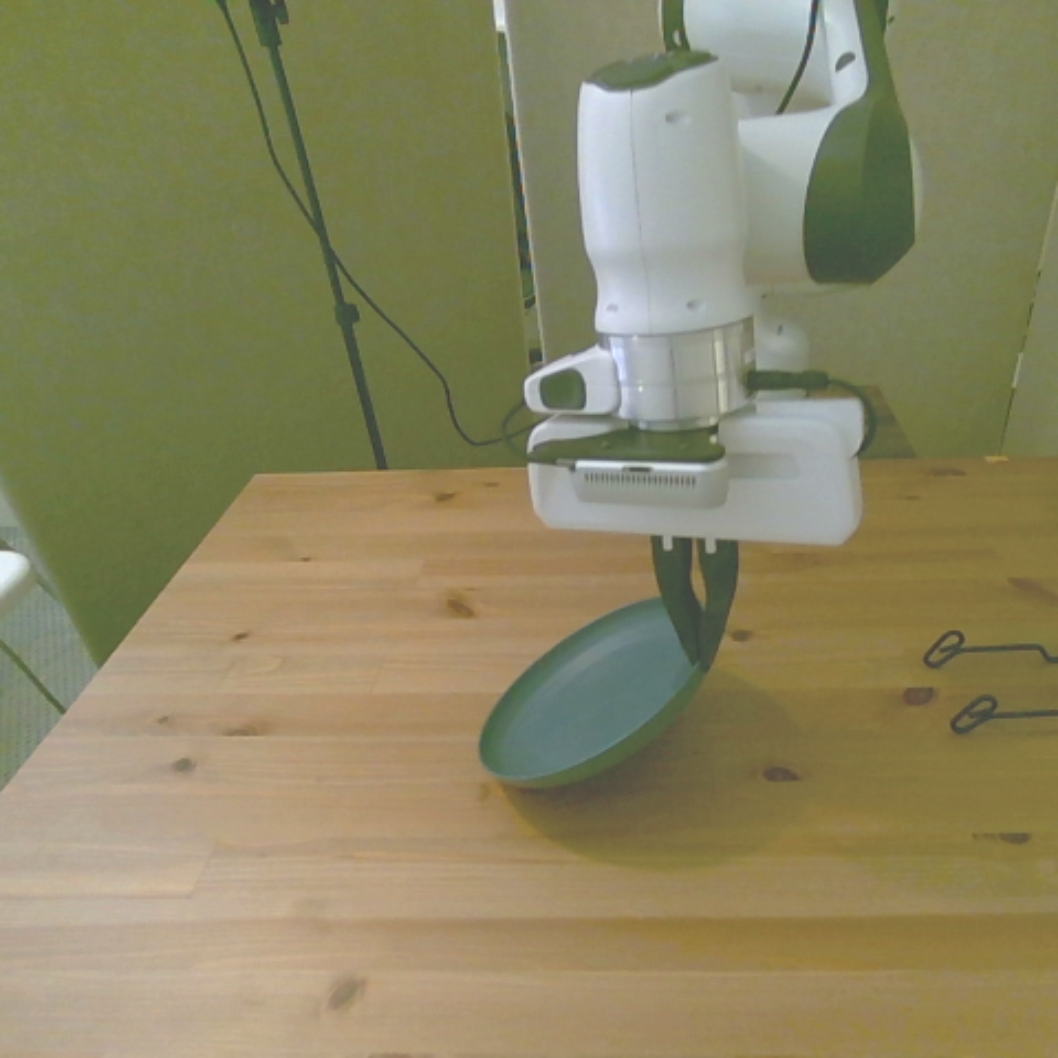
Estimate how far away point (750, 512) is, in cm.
48.1
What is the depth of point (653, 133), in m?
0.398
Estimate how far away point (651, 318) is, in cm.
43.2
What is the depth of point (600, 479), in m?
0.511
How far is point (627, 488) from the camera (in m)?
0.507
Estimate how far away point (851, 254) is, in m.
0.472
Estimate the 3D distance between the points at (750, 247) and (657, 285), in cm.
8.9
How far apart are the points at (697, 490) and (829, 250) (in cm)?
15.2
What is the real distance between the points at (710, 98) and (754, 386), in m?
0.143
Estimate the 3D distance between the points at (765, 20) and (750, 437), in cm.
32.2
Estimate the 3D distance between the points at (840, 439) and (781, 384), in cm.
4.4
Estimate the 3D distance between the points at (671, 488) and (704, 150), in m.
0.181
